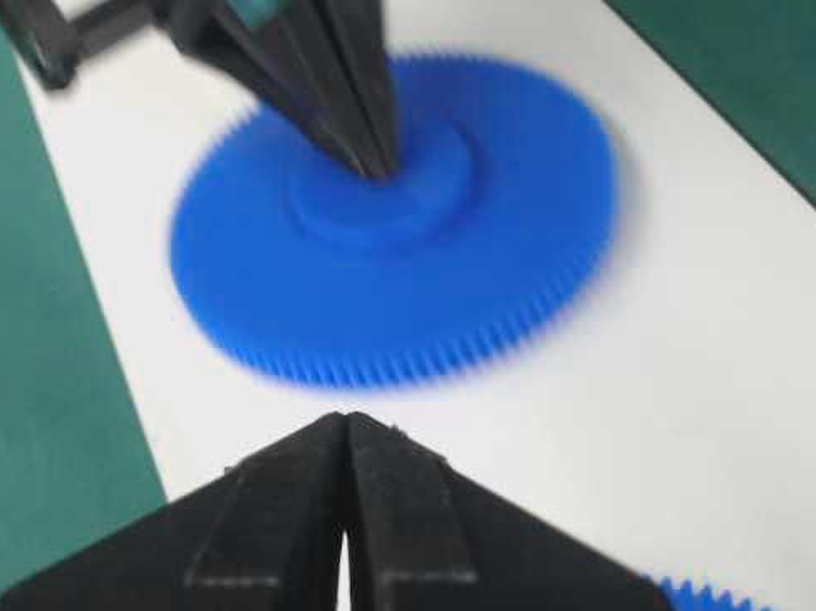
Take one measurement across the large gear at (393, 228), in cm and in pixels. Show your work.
Physical span ≈ 14.5 cm
Endpoints: (188, 310), (608, 144)
Span in pixels = √((608 − 188)² + (310 − 144)²) = 452 px
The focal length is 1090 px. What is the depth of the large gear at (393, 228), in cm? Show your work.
Depth = focal length × physical span / span in pixels = 1090 × 14.5 / 452 = 35.0 cm
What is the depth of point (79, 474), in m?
0.339
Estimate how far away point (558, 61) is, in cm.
38.7
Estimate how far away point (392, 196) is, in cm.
34.9
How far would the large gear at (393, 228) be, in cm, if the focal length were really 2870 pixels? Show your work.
Depth = focal length × physical span / span in pixels = 2870 × 14.5 / 452 = 92.1 cm
